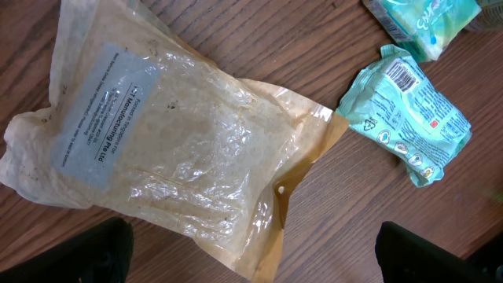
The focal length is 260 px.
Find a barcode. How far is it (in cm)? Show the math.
Location: (398, 71)
Edge pixels: (394, 83), (409, 70)
Size in pixels = √((409 - 394)² + (83 - 70)²) = 20 px
True size ≈ 1.5 cm
Depth = focal length × true size / size in pixels = 260 × 1.5 / 20 = 19.5 cm
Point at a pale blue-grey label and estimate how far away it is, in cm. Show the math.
Location: (114, 93)
Edge pixels: (74, 176), (132, 53)
Size in pixels = √((132 - 74)² + (176 - 53)²) = 136 px
True size ≈ 7.7 cm
Depth = focal length × true size / size in pixels = 260 × 7.7 / 136 = 14.7 cm
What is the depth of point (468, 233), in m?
0.32
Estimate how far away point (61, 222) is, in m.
0.20
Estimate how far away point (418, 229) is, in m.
0.30
